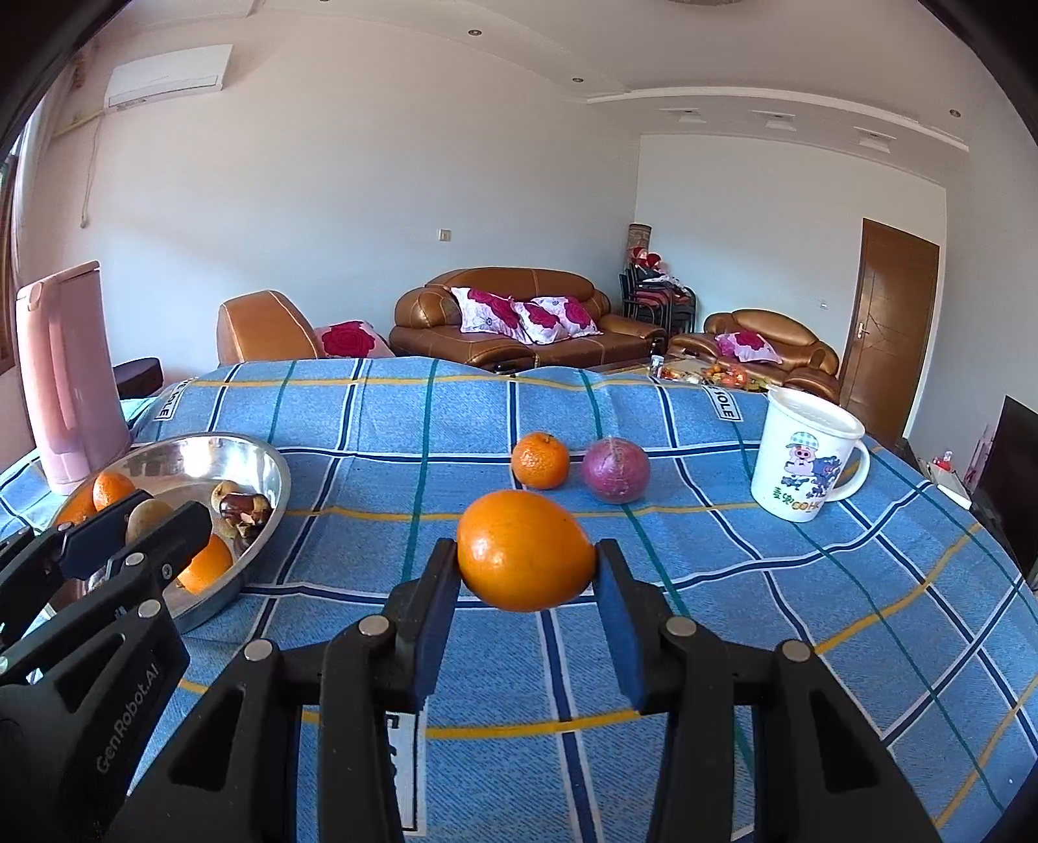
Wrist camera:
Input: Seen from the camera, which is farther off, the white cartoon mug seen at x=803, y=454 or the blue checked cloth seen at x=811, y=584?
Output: white cartoon mug
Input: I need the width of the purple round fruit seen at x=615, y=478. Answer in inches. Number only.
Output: 2.1
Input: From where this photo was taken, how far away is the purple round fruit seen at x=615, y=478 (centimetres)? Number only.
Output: 28.3
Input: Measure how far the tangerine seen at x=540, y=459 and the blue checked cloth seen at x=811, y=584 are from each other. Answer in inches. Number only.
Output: 9.0
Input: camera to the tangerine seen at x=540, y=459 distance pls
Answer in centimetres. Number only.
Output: 30.5
